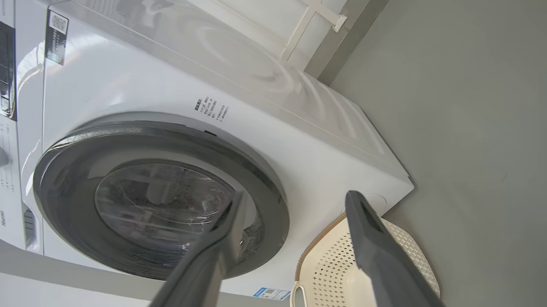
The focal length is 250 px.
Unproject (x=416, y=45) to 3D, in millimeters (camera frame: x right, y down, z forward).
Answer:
(448, -339, 784)

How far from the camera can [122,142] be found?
0.40 m

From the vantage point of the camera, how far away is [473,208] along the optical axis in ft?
1.43

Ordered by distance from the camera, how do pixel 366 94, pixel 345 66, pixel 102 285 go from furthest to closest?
pixel 102 285 → pixel 345 66 → pixel 366 94

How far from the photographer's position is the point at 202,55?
477 millimetres

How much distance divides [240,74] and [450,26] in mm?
613

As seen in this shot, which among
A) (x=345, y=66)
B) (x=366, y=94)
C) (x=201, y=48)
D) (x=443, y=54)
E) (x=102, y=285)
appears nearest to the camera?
(x=201, y=48)

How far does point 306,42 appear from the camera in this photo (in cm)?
136.2

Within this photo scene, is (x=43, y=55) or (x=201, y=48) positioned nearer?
(x=43, y=55)

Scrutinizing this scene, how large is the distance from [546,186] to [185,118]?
0.58 m

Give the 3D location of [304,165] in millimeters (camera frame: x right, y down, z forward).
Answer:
(60, 23, 490)

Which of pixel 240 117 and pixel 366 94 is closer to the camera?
pixel 240 117

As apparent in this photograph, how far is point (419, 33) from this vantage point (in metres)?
0.80

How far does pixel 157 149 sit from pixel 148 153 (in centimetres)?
2.5

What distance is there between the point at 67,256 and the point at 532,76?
110.2 centimetres

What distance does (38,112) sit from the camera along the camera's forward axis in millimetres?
409

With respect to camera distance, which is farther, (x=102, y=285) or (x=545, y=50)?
(x=102, y=285)

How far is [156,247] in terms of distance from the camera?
62.4 cm

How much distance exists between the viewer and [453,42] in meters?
0.65

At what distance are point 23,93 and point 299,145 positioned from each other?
0.44 metres

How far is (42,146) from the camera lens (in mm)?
444

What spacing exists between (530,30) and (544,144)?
0.850ft

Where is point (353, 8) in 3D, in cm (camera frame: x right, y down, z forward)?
(36.8, -66.5, 118.3)
